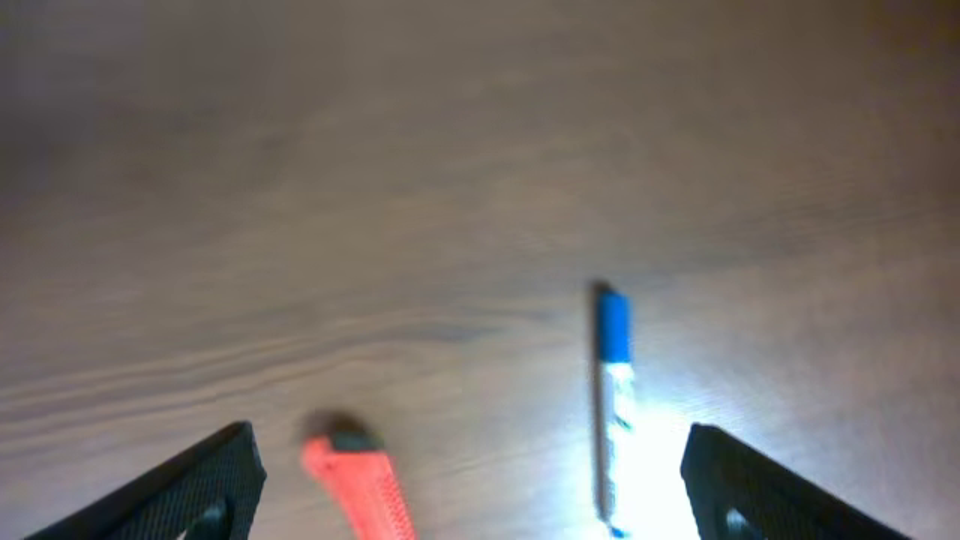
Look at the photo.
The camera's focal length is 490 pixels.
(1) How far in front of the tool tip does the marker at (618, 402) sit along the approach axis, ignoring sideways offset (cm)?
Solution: 14.3 centimetres
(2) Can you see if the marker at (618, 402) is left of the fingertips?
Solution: No
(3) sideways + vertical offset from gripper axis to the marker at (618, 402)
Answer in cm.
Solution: 7.8 centimetres right and 10.9 centimetres down
